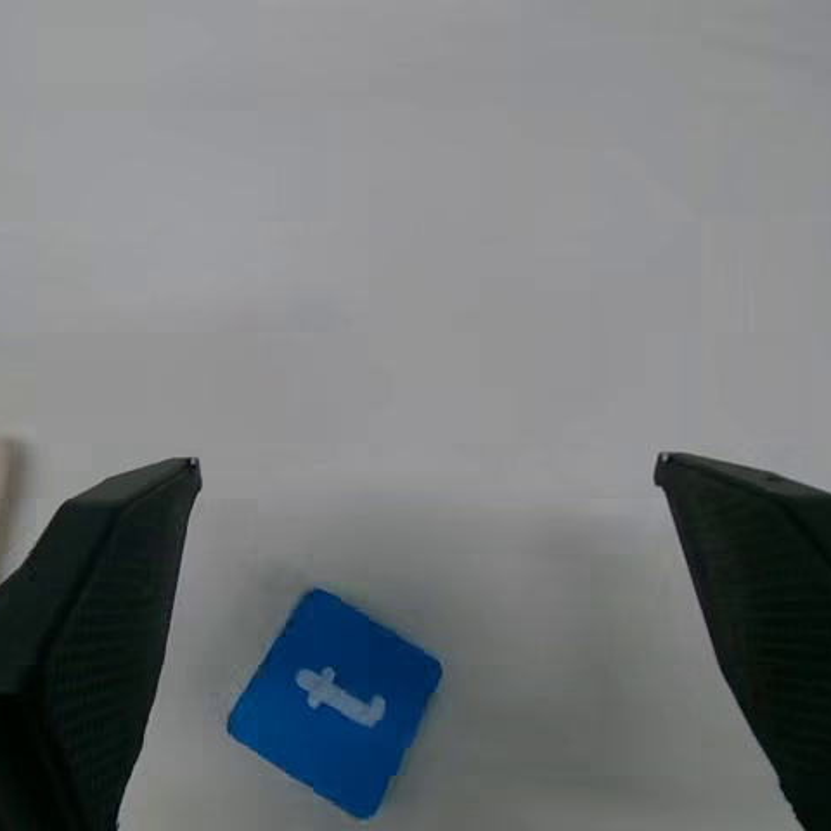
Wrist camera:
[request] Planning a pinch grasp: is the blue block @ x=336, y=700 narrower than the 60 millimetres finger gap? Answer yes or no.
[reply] yes
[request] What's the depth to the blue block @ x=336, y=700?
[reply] 124 millimetres
